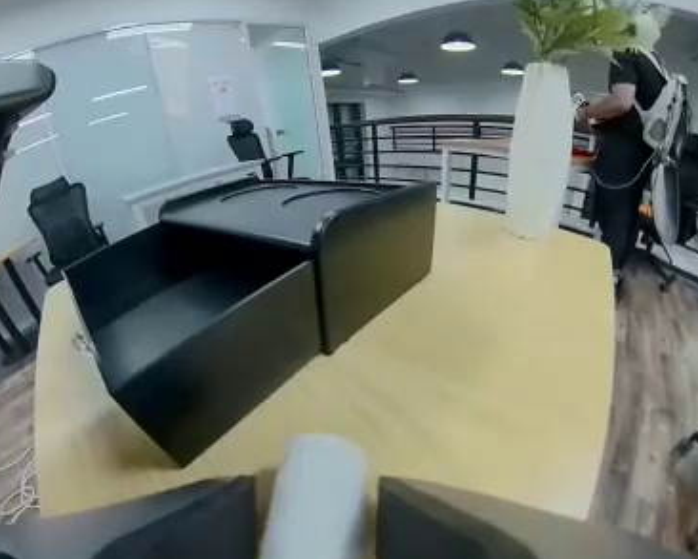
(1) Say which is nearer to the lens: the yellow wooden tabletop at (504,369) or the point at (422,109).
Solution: The yellow wooden tabletop at (504,369)
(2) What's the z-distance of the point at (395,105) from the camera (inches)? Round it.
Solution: 228 inches
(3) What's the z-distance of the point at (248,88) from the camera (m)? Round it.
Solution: 2.94 metres
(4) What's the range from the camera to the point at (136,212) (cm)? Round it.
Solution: 151 centimetres
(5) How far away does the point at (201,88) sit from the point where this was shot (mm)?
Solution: 2570 millimetres
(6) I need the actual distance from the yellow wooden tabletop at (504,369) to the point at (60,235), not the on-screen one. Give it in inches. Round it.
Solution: 112 inches
